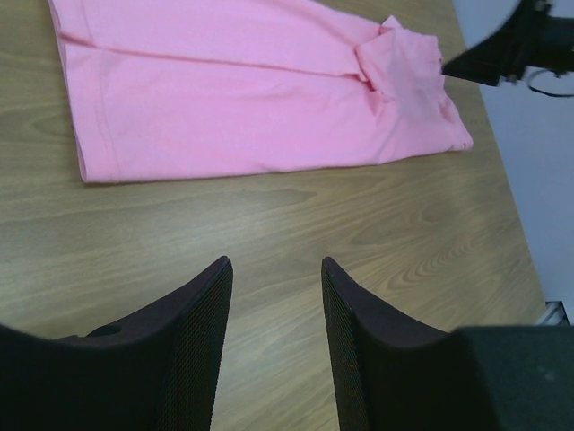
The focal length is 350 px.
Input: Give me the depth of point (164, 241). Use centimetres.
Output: approximately 28 centimetres
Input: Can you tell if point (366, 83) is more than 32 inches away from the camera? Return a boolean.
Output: false
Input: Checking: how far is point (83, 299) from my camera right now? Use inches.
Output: approximately 9 inches
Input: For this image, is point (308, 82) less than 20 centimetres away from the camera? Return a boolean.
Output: false
